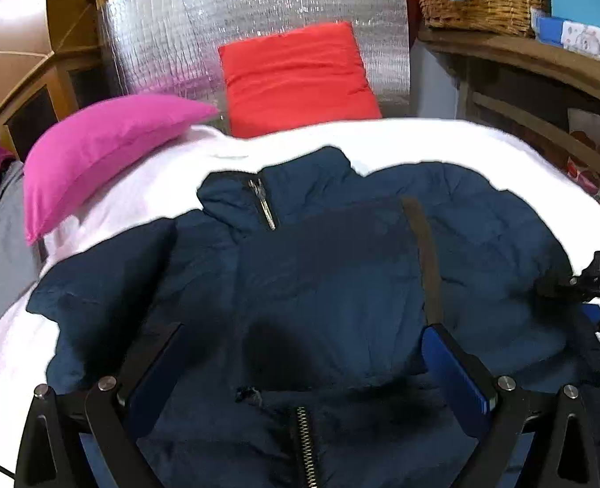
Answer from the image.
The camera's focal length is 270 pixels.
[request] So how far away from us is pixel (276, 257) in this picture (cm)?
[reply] 16.8 cm.
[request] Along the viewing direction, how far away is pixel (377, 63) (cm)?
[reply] Somewhere near 70.7 cm.
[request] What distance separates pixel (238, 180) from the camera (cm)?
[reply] 25.6 cm.
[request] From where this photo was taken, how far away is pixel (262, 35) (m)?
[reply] Estimated at 0.635 m.
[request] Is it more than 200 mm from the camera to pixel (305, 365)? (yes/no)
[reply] No
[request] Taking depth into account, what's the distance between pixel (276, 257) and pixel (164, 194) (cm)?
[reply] About 33.7 cm.
